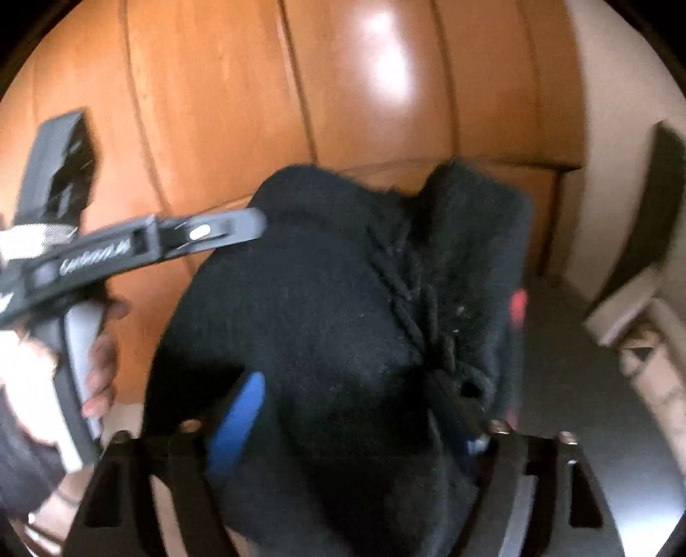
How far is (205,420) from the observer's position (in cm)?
7.2

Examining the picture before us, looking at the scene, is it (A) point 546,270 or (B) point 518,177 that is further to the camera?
(A) point 546,270

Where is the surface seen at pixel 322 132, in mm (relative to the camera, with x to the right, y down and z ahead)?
(-39, -349, 482)

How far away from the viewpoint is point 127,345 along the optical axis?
62.2cm

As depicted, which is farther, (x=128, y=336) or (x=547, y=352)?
(x=128, y=336)

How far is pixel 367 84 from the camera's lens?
0.434m

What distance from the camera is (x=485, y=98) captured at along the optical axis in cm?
47.8

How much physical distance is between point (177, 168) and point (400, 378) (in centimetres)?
58.6

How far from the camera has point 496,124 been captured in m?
0.524

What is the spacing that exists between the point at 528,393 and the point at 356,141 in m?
0.569

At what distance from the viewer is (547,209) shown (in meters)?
0.681

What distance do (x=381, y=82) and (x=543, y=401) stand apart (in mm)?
660

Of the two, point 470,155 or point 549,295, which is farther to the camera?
point 470,155

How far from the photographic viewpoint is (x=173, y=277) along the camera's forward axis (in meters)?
0.558

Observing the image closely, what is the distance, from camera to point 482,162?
58.4 cm

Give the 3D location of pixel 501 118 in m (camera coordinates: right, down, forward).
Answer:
(0.455, -0.505, 0.514)

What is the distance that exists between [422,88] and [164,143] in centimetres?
59.0

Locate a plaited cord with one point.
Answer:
(403,295)
